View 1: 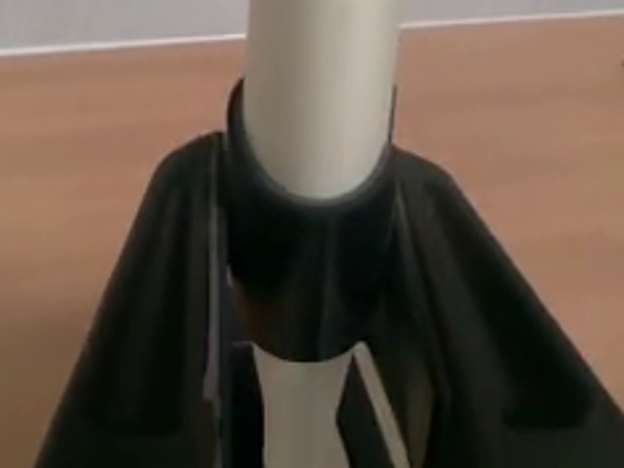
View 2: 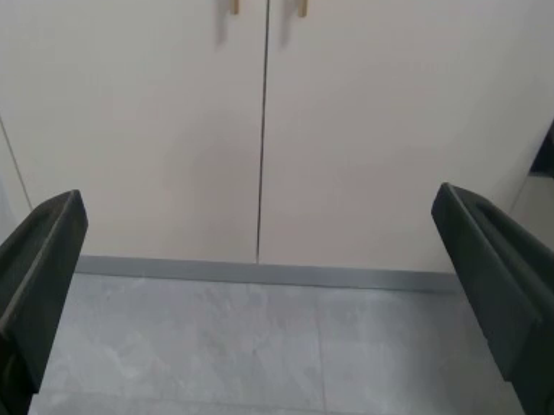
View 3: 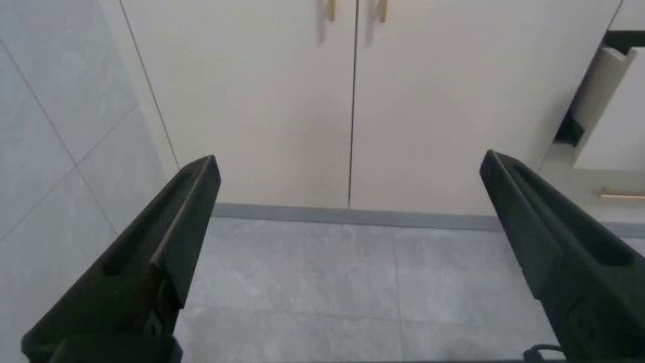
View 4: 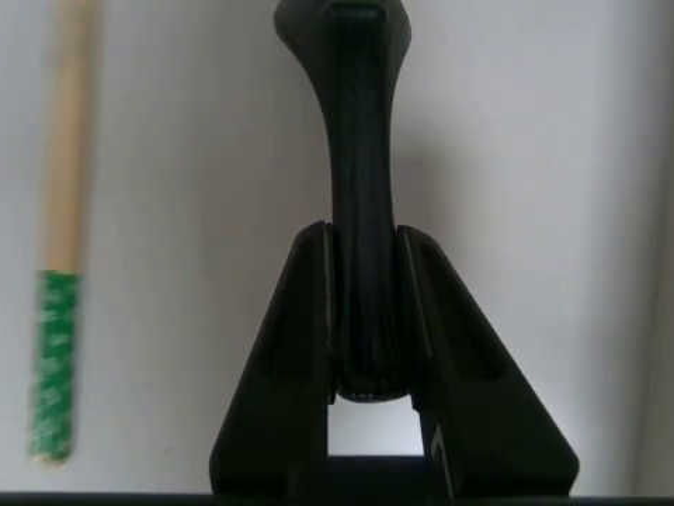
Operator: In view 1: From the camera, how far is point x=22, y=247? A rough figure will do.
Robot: 19 inches
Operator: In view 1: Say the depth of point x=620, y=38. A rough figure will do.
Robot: 28 inches
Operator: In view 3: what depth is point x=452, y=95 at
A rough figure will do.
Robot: 26 inches
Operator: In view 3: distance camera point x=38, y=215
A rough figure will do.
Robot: 20 inches
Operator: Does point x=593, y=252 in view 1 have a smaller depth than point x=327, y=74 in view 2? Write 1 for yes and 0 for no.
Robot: 1
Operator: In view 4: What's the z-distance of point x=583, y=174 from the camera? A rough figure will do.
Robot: 7 inches
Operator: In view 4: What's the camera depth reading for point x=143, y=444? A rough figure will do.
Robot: 7 inches
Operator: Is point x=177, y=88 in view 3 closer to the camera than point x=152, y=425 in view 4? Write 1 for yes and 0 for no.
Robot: 0
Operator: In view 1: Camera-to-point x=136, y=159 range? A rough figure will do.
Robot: 21 inches
